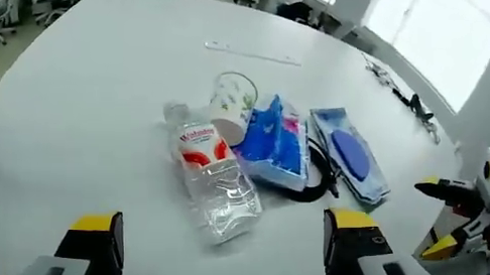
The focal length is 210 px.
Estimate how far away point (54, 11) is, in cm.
194.6
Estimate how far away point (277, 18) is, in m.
1.004
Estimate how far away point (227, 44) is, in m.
0.531
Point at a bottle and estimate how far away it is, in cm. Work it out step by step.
Pixel: (217, 204)
Edge pixels: (184, 178), (233, 154)
Size in pixels = sqrt((233 - 184)^2 + (178 - 154)^2) = 55 px
True size: about 5.2 cm
Distance = focal length * true size / size in pixels = 210 * 5.2 / 55 = 19.9 cm
